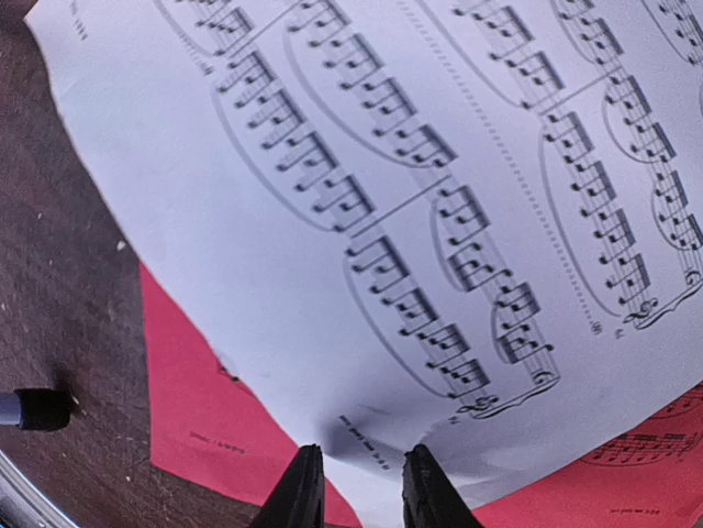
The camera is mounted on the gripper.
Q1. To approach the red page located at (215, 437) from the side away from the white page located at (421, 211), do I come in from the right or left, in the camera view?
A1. left

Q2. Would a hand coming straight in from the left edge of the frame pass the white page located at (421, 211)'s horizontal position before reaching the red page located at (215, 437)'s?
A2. no

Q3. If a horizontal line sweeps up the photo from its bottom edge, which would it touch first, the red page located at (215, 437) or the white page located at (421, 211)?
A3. the red page

